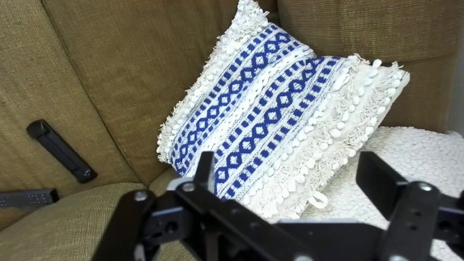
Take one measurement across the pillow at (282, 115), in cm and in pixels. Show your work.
Physical span: about 39.3 cm
Endpoints: (204, 67), (350, 157)
Span in pixels = sqrt((350 - 204)^2 + (157 - 67)^2) = 172 px
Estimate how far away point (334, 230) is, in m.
0.091
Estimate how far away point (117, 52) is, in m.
0.640
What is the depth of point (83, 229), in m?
0.674
